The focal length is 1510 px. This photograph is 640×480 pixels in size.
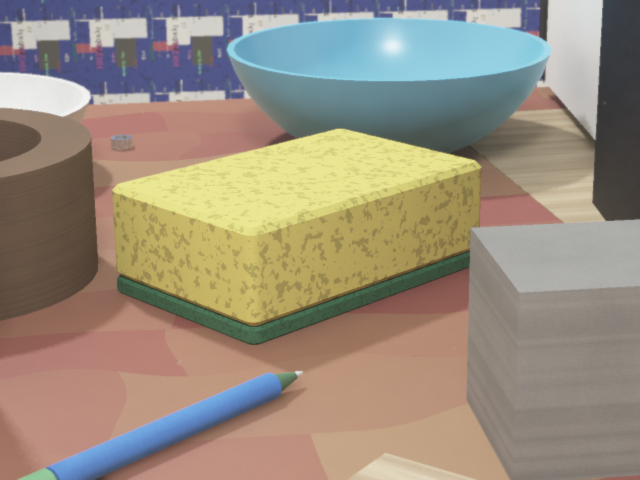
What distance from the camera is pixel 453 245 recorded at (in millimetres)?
528

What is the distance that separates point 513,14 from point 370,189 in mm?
3255

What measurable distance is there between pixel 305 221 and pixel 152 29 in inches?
125.25

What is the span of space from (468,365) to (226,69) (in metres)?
3.256

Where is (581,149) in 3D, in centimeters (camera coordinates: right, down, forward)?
(12.0, -4.2, 69.1)

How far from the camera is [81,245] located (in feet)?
1.695

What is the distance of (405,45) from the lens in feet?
2.479

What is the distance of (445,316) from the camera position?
49.4cm

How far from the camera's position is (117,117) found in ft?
2.488

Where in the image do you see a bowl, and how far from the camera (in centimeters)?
[390,55], 75.6 centimeters

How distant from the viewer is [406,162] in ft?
1.738

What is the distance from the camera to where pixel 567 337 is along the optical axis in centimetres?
37.2

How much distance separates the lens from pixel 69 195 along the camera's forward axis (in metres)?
0.505

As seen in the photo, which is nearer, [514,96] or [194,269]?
[194,269]

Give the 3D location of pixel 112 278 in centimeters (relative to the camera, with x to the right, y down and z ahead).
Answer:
(-7.3, 1.4, 53.1)

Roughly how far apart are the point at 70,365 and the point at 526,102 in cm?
39.0

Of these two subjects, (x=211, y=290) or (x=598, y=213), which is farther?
(x=598, y=213)

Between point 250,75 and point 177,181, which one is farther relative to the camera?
point 250,75
